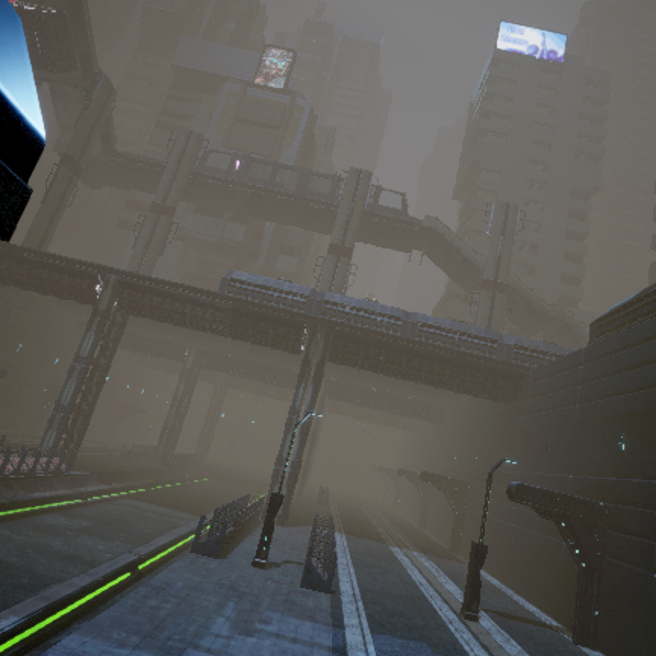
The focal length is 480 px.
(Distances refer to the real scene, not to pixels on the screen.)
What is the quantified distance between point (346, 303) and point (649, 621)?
20.6 m

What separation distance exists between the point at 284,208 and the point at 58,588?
131 feet

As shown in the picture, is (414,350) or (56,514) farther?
(414,350)

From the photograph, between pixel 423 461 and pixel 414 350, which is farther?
pixel 423 461

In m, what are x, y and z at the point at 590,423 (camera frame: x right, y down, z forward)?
(11.55, 4.17, 21.01)

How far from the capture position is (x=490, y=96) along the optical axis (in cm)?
6581

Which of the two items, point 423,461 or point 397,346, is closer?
point 397,346

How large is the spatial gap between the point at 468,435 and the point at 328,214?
23938 millimetres

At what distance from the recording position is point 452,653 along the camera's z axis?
42.9 feet

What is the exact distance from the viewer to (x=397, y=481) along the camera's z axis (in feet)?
210

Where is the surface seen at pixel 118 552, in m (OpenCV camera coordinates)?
(-8.07, 8.67, 19.25)

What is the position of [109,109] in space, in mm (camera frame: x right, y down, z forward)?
(-19038, -19166, 42803)

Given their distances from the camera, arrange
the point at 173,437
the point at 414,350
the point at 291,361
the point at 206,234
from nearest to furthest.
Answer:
the point at 414,350
the point at 291,361
the point at 173,437
the point at 206,234

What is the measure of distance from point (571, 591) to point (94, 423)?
56695 millimetres

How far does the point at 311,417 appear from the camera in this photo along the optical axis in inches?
1155

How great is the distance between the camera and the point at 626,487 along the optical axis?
17.2 metres

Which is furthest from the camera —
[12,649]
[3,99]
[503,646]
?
[503,646]

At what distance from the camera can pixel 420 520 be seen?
4616 centimetres

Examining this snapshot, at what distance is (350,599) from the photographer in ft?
52.7

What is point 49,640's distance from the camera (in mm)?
11057

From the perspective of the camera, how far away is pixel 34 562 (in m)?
15.9

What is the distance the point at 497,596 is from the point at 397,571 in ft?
15.7

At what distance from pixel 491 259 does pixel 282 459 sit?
26308 millimetres
